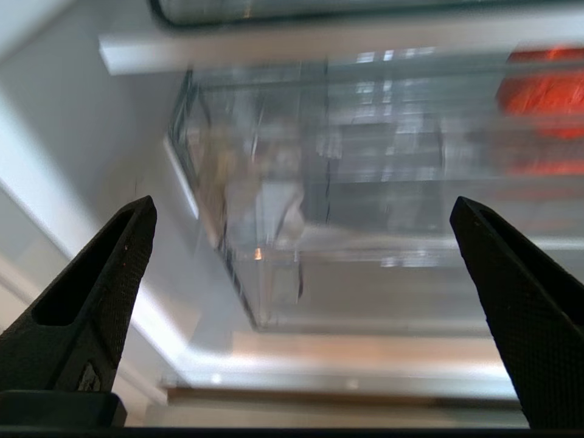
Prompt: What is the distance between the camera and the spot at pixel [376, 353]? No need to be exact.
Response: approximately 21 centimetres

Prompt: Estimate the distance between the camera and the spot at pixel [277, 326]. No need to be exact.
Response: approximately 22 centimetres

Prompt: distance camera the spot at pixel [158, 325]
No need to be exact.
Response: approximately 20 centimetres

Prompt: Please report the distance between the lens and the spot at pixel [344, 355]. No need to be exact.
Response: approximately 22 centimetres

